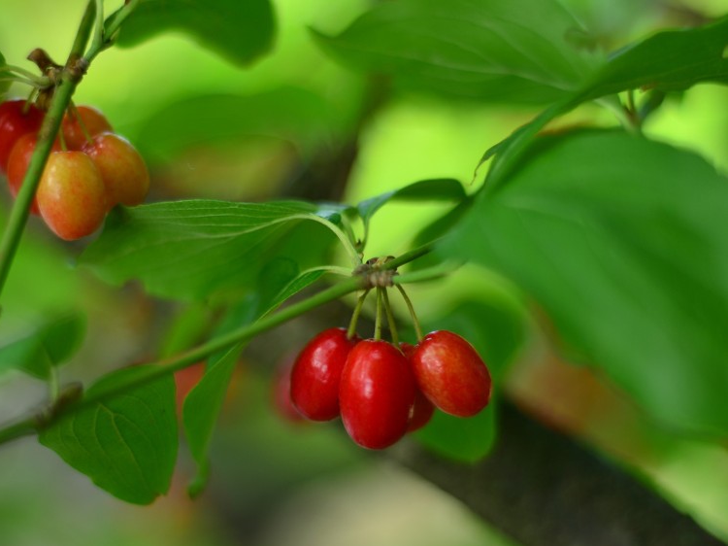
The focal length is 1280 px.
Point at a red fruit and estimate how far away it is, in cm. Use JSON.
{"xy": [376, 394], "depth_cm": 18.4}
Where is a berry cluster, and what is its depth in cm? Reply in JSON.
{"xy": [386, 384], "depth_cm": 18.5}
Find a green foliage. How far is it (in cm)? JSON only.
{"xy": [205, 245], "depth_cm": 21.3}
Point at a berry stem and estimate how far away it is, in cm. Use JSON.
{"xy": [411, 312], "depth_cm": 19.6}
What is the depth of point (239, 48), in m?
0.249
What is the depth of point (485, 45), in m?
0.229
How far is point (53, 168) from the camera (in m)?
0.192
